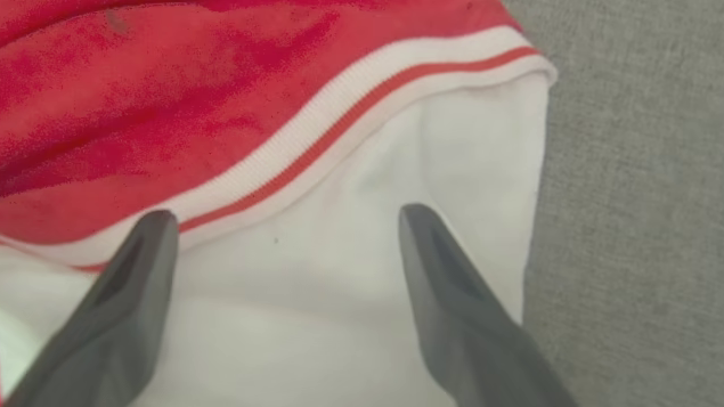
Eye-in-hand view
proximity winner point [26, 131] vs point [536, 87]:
point [26, 131]
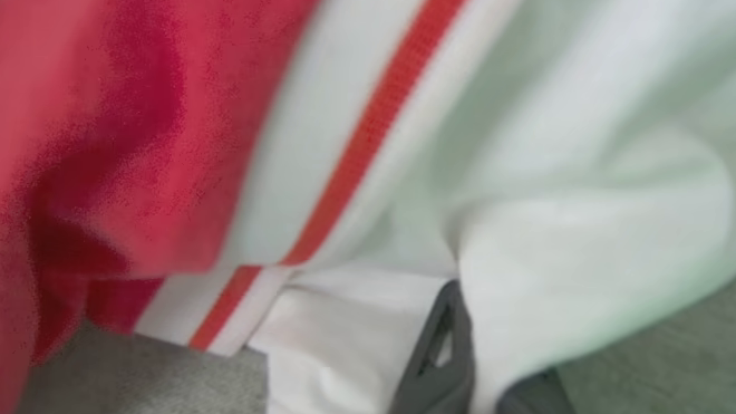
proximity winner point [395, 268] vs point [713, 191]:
point [713, 191]
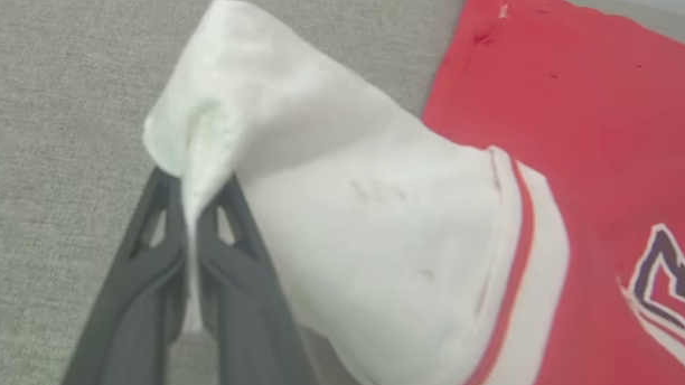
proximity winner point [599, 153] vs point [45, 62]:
point [45, 62]
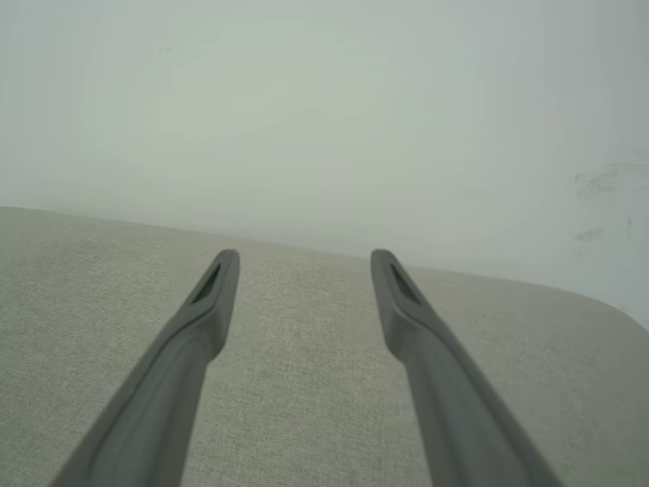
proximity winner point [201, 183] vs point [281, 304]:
point [281, 304]
